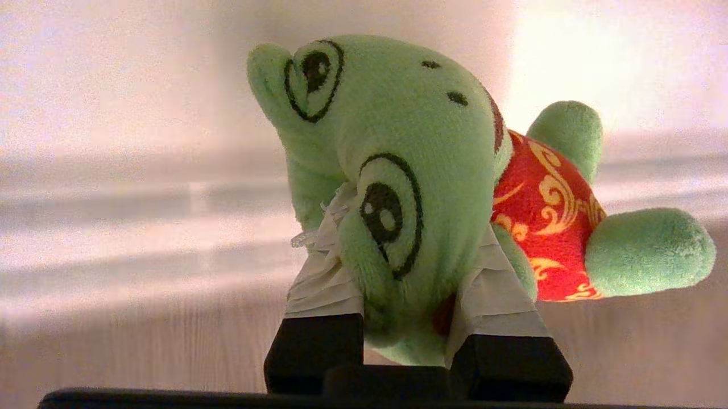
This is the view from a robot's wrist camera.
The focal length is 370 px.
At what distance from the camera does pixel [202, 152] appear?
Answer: roughly 21.8 cm
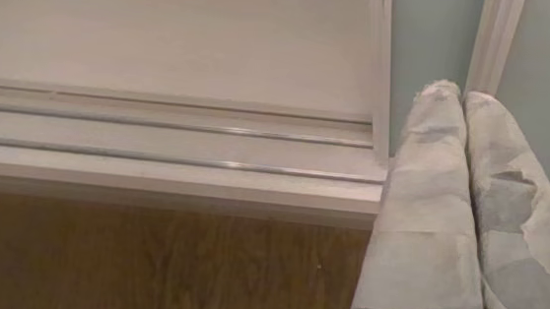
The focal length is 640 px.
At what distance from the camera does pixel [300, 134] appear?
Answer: roughly 69.1 cm
